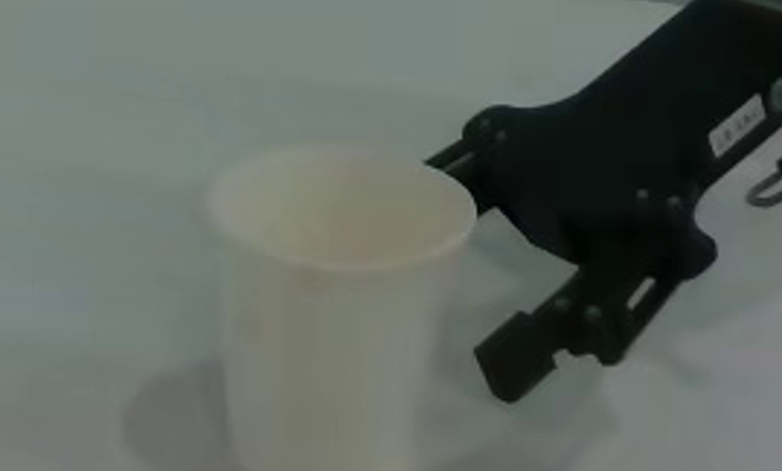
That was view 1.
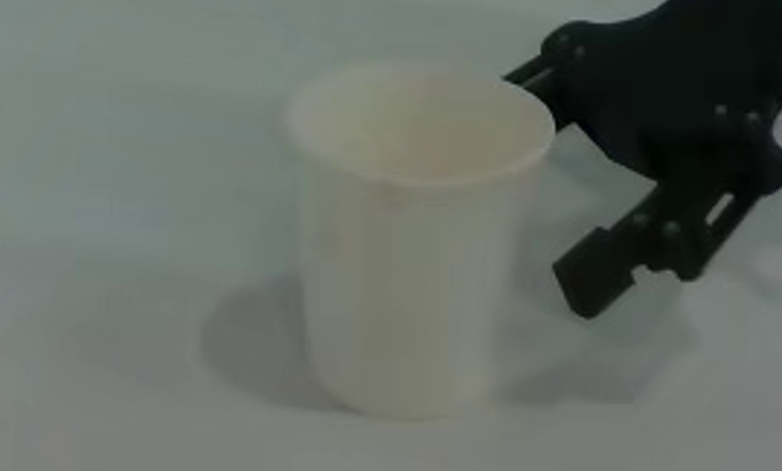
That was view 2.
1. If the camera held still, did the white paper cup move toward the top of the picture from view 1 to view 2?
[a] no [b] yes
[b]
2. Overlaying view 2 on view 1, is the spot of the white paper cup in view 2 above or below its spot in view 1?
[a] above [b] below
[a]
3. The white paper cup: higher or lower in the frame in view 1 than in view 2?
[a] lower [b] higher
[a]
